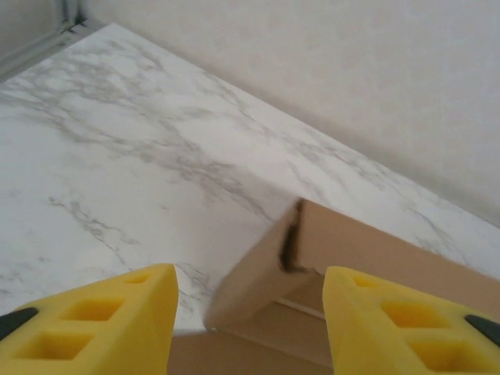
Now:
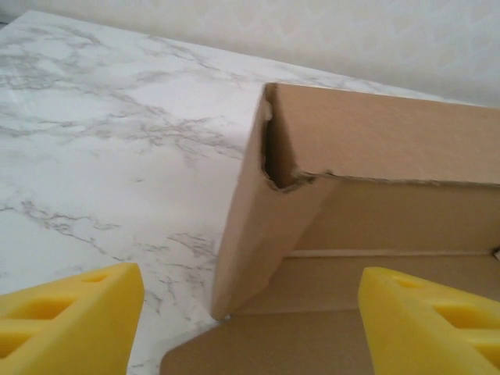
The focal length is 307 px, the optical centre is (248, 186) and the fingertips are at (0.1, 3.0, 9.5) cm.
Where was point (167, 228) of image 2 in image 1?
[176, 255]
